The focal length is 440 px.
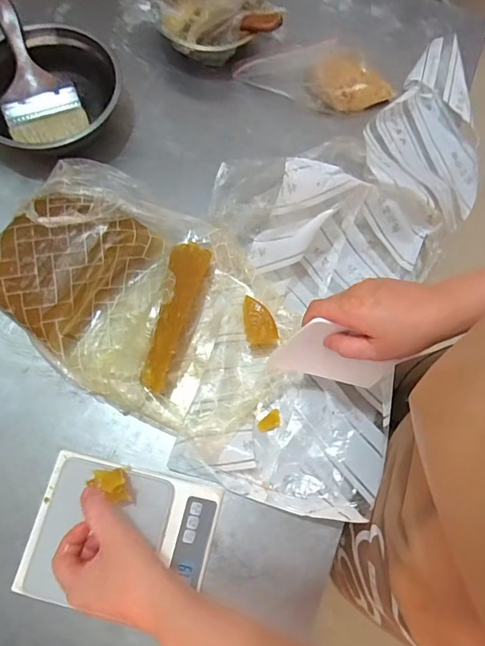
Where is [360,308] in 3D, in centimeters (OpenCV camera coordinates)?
(10.6, -1.2, 39.9)

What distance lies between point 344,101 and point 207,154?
0.21 meters

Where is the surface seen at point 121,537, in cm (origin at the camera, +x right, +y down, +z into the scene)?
(-9.9, 17.7, 35.0)

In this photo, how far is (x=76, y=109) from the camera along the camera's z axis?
2.095 ft

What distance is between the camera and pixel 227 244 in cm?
56.8

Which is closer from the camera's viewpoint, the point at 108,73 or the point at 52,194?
the point at 52,194

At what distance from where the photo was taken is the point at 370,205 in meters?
0.57

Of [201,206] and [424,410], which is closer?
[424,410]

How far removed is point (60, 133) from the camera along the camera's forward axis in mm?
640

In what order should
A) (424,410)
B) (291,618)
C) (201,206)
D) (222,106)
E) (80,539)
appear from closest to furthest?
(424,410), (80,539), (291,618), (201,206), (222,106)

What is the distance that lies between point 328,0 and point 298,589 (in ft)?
2.79

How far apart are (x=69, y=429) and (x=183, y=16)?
0.60 m

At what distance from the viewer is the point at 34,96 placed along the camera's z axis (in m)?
0.62

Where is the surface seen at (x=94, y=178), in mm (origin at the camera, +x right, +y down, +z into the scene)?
(-177, -171, 536)

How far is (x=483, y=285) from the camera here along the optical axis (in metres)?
0.37

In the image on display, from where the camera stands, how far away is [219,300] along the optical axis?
1.873 feet

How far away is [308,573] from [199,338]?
298 millimetres

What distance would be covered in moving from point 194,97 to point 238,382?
1.469ft

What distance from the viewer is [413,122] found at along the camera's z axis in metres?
0.66

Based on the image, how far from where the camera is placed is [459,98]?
0.64 metres

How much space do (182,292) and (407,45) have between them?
0.56 meters

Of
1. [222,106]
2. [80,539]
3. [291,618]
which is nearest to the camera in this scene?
[80,539]
